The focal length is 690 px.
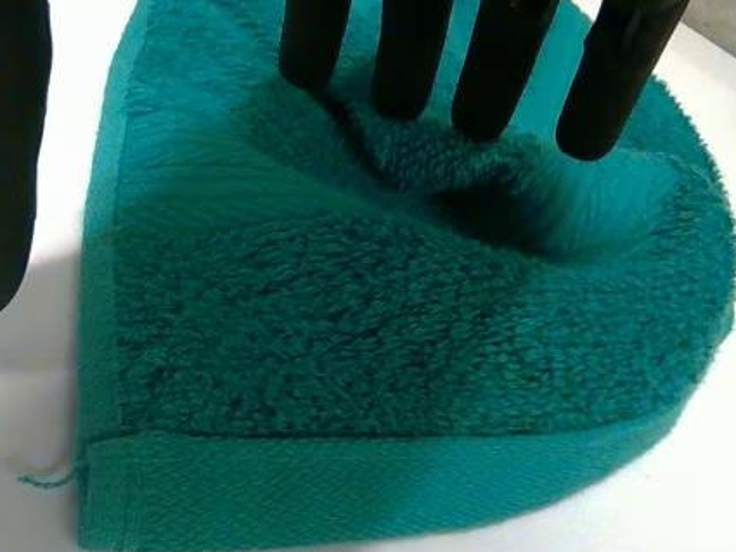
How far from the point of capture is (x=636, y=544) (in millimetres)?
148

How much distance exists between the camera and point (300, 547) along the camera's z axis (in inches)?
4.43

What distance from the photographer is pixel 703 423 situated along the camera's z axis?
0.630 ft

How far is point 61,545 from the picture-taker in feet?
0.31

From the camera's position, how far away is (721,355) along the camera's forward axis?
0.22 meters

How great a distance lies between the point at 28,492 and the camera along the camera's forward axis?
98 mm

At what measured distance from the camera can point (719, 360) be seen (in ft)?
0.72

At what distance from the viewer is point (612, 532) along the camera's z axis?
0.483 feet

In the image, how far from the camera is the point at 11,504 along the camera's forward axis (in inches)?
3.78
